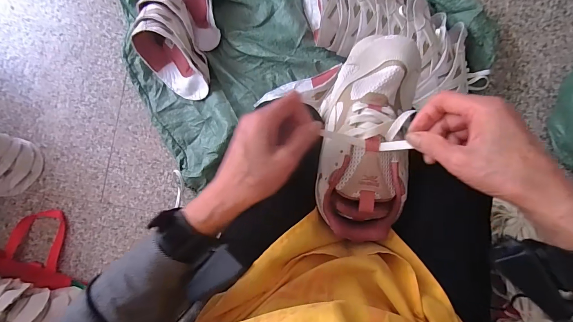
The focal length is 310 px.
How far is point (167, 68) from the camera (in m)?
0.69
